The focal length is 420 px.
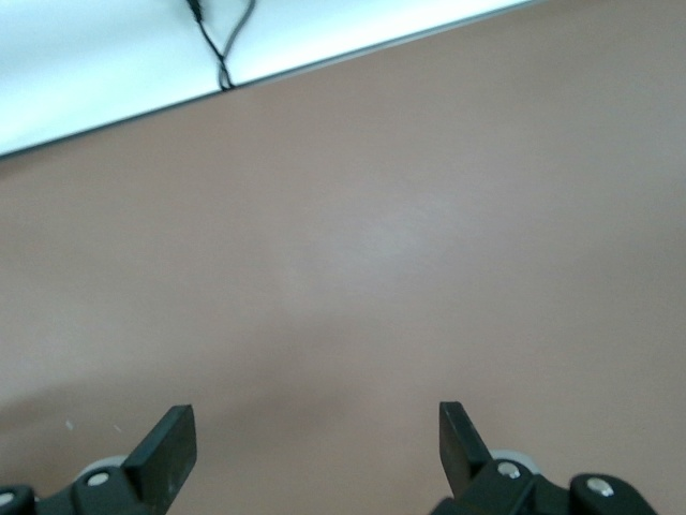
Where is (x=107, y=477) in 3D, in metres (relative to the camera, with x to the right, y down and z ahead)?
(-0.060, 0.055, 0.104)

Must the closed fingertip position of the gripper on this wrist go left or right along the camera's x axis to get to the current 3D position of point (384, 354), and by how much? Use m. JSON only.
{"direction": "right", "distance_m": 0.061}

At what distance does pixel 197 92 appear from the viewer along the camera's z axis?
0.564 meters

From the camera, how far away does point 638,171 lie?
56.4 centimetres

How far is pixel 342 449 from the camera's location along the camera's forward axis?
1.759ft

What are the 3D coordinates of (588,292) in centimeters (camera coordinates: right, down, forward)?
(32.7, 4.4, 55.3)

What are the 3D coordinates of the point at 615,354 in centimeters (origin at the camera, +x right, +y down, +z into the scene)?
(36.0, 12.7, 54.8)

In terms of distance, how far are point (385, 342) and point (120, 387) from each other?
351 millimetres

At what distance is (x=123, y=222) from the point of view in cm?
55.0

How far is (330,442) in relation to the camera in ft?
1.760

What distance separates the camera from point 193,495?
53.1 cm

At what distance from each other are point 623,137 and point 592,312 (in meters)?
0.245

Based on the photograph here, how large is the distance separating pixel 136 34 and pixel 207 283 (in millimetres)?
318

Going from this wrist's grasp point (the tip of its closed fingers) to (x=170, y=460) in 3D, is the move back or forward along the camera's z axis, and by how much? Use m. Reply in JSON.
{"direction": "back", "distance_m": 0.036}

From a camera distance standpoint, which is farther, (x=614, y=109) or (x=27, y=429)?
(x=614, y=109)

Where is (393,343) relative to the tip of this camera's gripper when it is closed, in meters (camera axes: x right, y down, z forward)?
(0.074, 0.051, 0.382)

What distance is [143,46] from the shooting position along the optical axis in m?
0.514

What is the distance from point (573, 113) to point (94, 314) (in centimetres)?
70.2

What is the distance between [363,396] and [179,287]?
11.10 inches

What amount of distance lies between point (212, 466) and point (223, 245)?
11.31 inches

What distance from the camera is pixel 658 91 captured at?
570mm

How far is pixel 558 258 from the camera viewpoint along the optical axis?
0.555m

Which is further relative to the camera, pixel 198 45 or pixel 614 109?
pixel 614 109

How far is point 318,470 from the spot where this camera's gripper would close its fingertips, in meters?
0.428
